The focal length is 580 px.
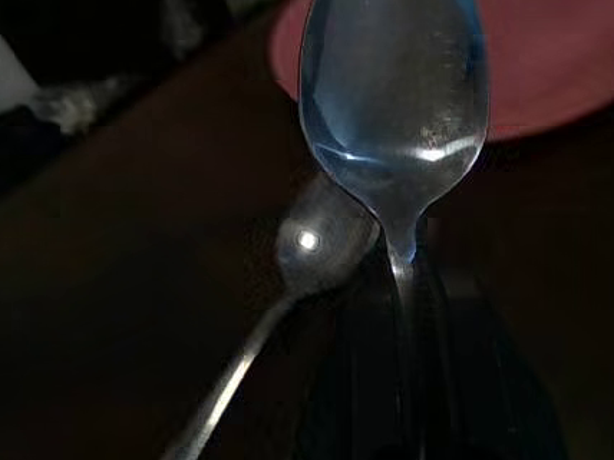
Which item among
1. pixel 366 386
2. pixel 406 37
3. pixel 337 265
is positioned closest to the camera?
pixel 366 386

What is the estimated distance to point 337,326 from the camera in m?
0.08

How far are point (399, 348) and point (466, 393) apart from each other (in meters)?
0.01

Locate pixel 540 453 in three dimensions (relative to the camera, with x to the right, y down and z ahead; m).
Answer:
(0.026, 0.025, 0.066)

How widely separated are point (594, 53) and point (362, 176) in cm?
21.4

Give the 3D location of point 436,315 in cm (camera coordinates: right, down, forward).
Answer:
(1.9, 1.2, 8.4)

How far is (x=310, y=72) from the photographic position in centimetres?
12.7

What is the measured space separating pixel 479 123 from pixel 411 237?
3.1 centimetres

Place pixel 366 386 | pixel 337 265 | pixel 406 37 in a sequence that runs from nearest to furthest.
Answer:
1. pixel 366 386
2. pixel 406 37
3. pixel 337 265

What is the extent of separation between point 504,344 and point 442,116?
57 mm

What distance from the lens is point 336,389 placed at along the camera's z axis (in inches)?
2.88

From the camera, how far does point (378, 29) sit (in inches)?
4.78

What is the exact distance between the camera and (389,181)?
12.0cm

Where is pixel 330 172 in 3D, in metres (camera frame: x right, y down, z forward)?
(0.005, -0.013, 0.129)

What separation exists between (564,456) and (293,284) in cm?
14.2

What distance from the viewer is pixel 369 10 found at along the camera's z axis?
122mm

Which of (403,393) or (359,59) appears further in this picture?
(359,59)

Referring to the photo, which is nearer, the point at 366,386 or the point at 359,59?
the point at 366,386

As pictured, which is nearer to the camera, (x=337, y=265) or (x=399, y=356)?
(x=399, y=356)

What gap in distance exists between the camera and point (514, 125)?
0.25 m

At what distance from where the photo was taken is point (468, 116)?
12.2 centimetres

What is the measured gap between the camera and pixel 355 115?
0.12 meters
